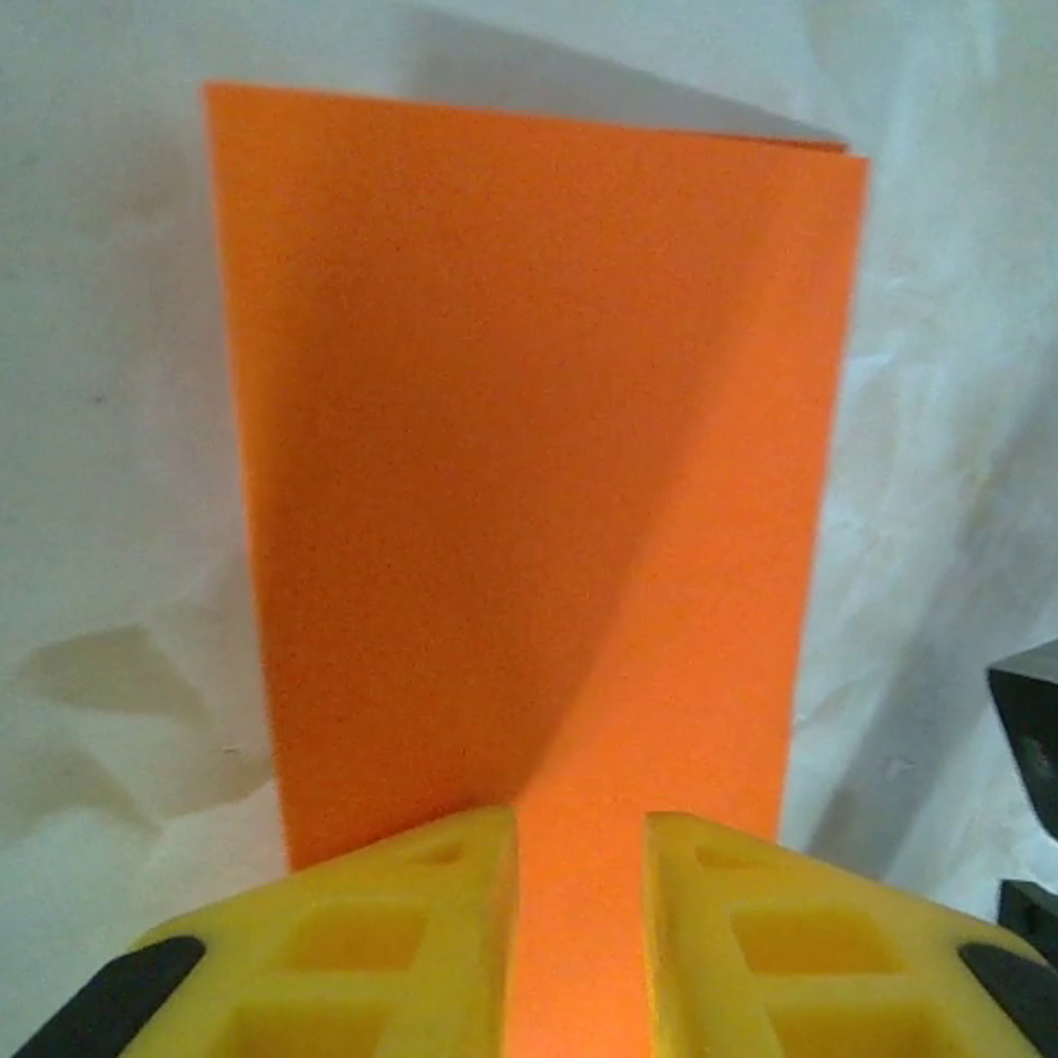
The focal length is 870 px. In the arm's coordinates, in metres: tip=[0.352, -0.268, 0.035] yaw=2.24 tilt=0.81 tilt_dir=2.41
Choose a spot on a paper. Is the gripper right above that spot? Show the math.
Paper: pixel (523, 441)
Going straight down, the gripper lands at: (489, 793)
Offset right in the image: about 0.005 m
Offset up in the image: about 0.042 m
Image right, in the arm's axes = (cos(yaw), sin(yaw)) = (cos(2.24), sin(2.24)) = (-0.620, 0.784)
Image up, in the arm's axes = (-sin(yaw), cos(yaw)) = (-0.784, -0.620)
Move = offset right * image right + offset up * image up = 0.005 * (-0.620, 0.784) + 0.042 * (-0.784, -0.620) = (-0.036, -0.022) m
New position = tip + move = (0.352, -0.268) + (-0.036, -0.022) = (0.316, -0.290) m
Length of the move = sqrt((-0.036)^2 + (-0.022)^2) = 0.042 m
Lined up (within 0.02 m)? 0.042 >= 0.02, so no
